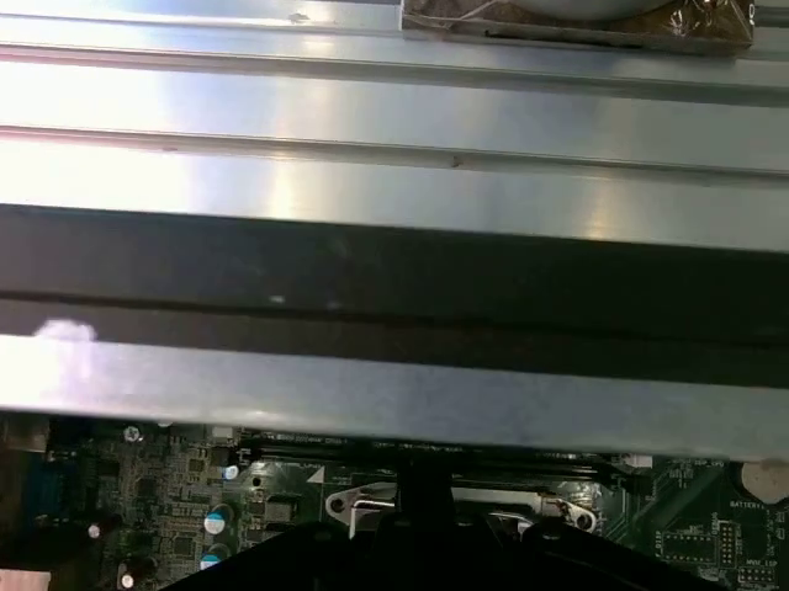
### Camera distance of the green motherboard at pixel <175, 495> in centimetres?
18.8 centimeters.

